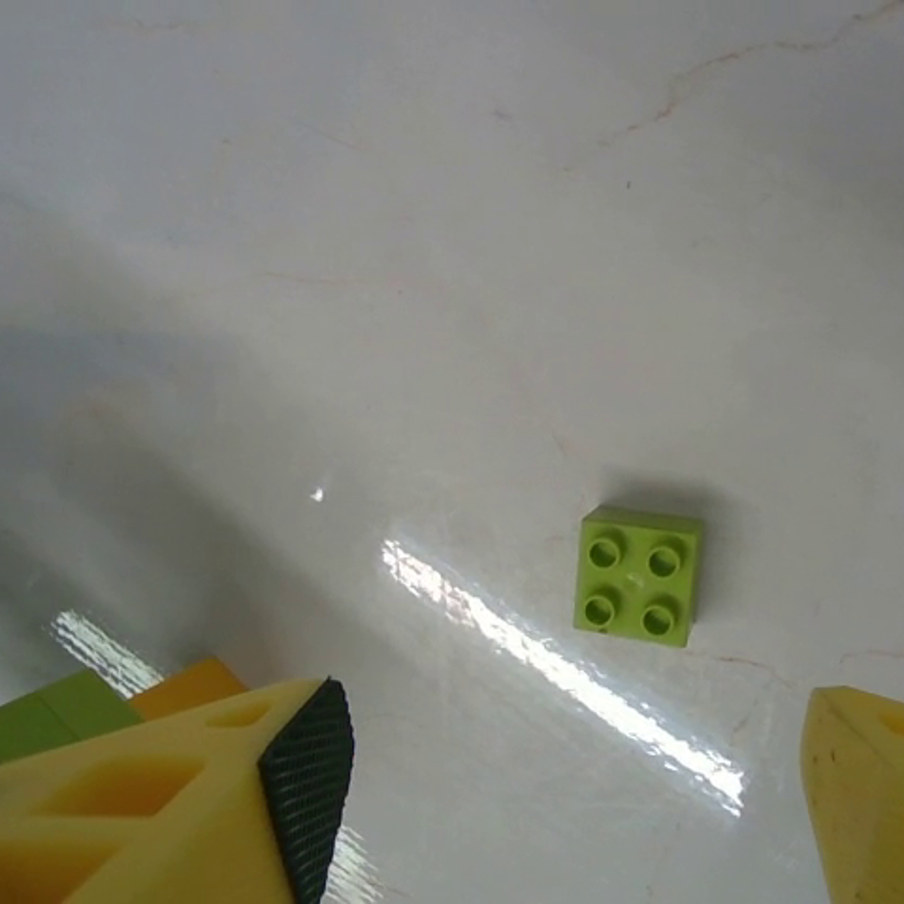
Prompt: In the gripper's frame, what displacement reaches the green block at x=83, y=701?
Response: Left by 145 mm; down by 92 mm; forward by 91 mm

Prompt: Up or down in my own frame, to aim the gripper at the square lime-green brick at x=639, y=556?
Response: Down

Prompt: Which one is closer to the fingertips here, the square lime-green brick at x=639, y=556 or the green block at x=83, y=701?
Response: The square lime-green brick

